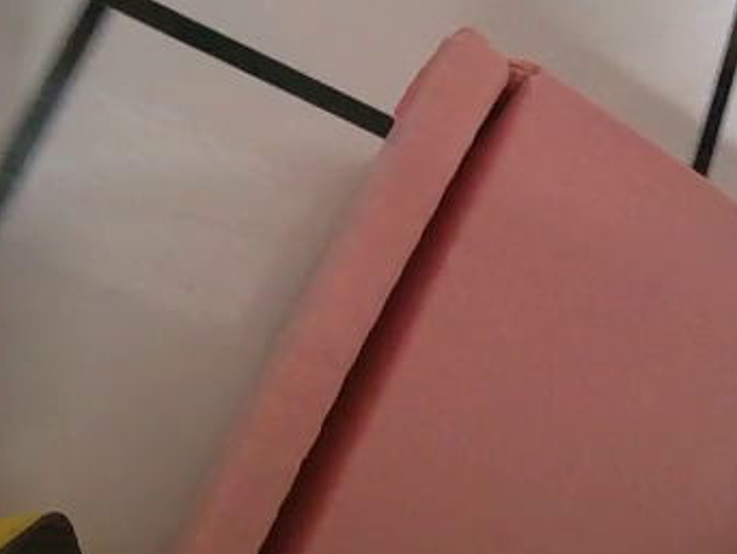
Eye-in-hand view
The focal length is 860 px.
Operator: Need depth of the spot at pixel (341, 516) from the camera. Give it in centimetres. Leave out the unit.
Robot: 8.8
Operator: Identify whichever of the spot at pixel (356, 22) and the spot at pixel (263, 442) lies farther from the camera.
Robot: spot at pixel (356, 22)
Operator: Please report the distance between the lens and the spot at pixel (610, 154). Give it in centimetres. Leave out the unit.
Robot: 9.3
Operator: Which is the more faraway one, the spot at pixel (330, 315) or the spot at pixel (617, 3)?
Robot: spot at pixel (617, 3)
